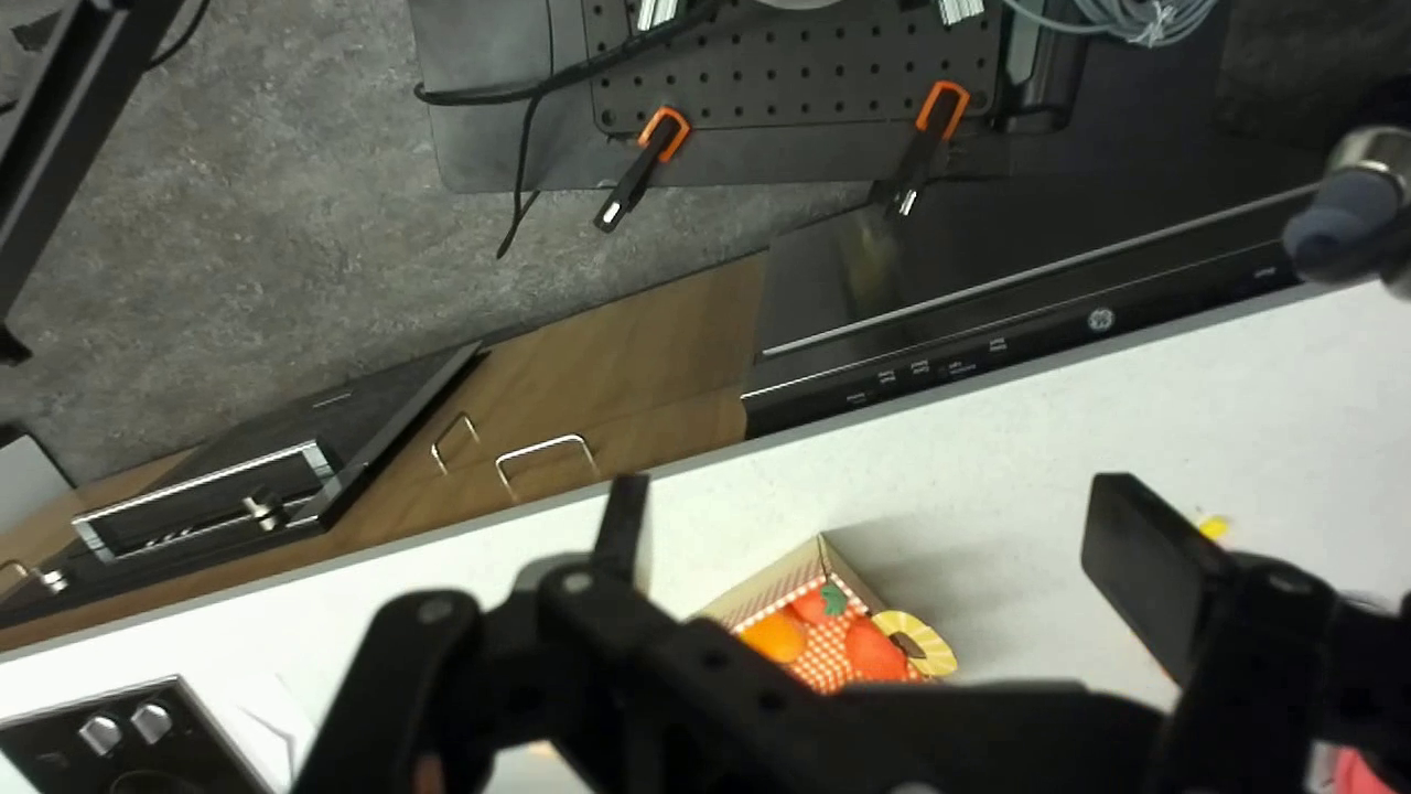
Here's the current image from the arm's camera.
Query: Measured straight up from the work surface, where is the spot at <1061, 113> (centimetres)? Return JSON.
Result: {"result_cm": 0.0}
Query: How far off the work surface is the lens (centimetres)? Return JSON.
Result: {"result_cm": 64.8}
